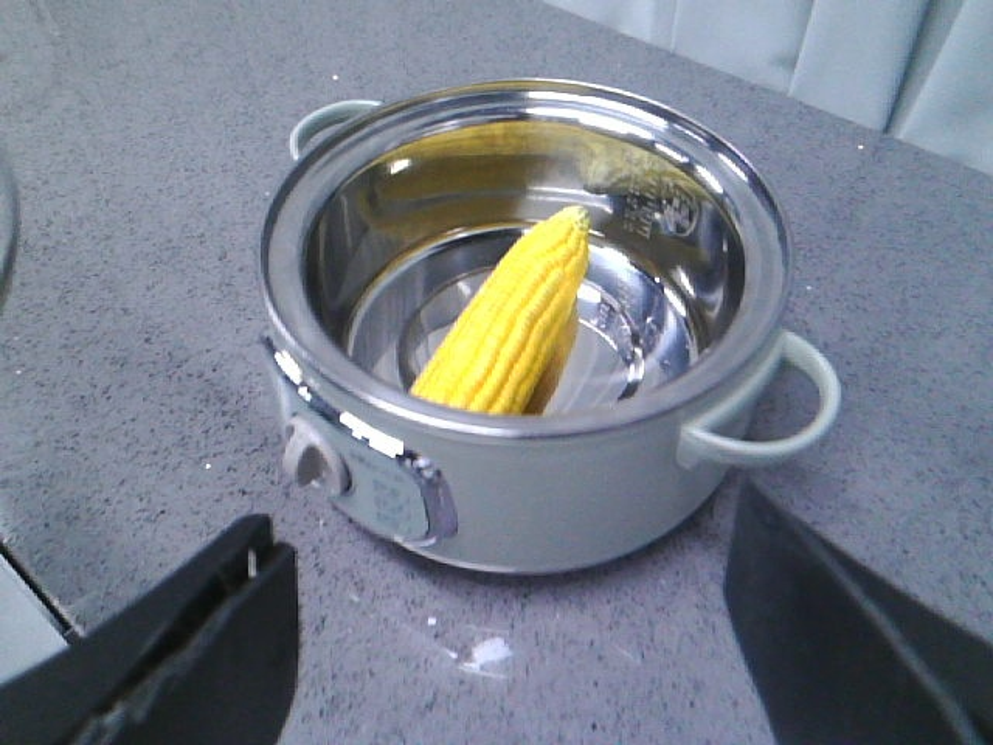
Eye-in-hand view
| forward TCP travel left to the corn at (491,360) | 0.230 meters |
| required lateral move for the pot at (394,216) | Left |
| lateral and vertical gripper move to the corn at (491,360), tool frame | 0.005 meters to the left / 0.055 meters down |
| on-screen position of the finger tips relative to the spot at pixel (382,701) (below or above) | Above |
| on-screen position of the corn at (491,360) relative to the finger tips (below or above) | Above |
